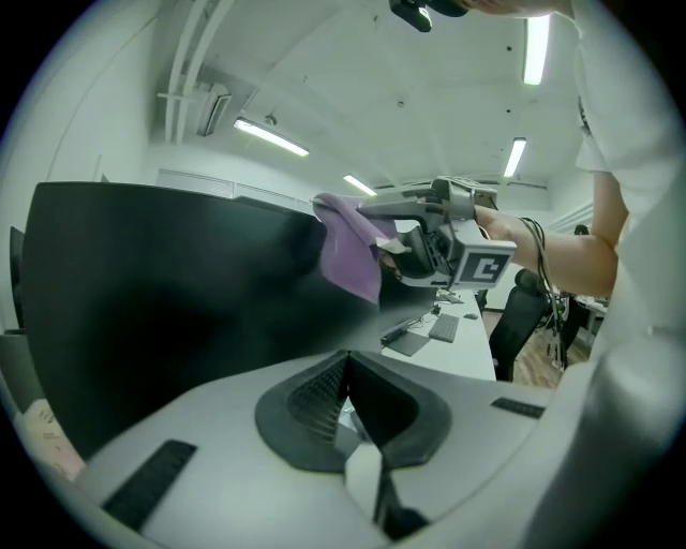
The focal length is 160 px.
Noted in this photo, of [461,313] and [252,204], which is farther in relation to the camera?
[461,313]

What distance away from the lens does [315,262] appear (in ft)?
0.800

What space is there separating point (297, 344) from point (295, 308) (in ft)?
0.164

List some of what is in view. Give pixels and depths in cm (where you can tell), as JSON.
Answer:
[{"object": "screen", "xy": [161, 288]}, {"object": "cloth", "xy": [348, 252], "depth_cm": 18.4}]

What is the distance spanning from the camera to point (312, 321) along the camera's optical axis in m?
0.229

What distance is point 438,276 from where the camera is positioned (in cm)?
17.4

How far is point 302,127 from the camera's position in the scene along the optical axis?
92.24 inches

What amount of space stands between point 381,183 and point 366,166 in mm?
1096

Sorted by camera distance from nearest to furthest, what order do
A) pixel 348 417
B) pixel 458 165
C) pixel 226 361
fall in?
pixel 226 361 < pixel 348 417 < pixel 458 165

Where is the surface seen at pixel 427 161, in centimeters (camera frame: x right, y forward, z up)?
(196.7, 317.2, 264.0)

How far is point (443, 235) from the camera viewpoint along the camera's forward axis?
0.514 ft

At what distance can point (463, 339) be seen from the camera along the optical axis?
2.290 feet

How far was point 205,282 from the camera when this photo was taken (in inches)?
4.81

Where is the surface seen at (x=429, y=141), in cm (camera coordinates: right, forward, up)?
(163.3, 240.3, 253.0)

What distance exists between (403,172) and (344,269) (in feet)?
15.780

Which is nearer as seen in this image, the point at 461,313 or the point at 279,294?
the point at 279,294

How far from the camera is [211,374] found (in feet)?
0.370

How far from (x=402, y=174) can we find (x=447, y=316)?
4295 millimetres
